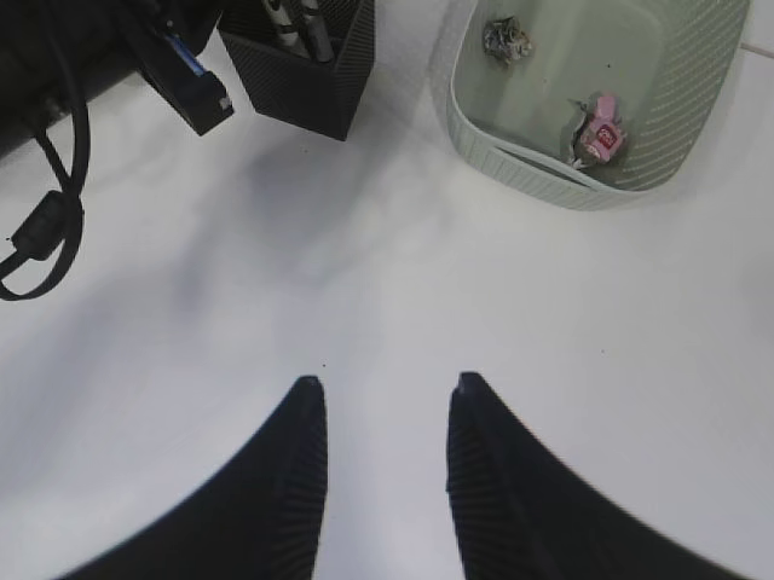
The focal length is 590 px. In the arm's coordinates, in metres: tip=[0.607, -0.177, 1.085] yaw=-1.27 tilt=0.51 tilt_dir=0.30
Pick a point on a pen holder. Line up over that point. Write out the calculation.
Pen holder: pixel (312, 96)
Going straight down, the gripper lands at: (375, 337)
Gap right in the image ~ -0.040 m
Gap up in the image ~ 0.156 m
Image right, in the arm's axes = (cos(yaw), sin(yaw)) = (cos(-1.27), sin(-1.27)) = (0.296, -0.955)
Image up, in the arm's axes = (-sin(yaw), cos(yaw)) = (0.955, 0.296)
Move = gap right * image right + gap up * image up = -0.040 * (0.296, -0.955) + 0.156 * (0.955, 0.296) = (0.137, 0.084) m
Goal = tip + move = (0.607, -0.177) + (0.137, 0.084) = (0.744, -0.093) m
Distance to move = sqrt(0.137**2 + 0.084**2) = 0.161 m
Already lined up (within 0.02 m)? 0.161 >= 0.02, so no
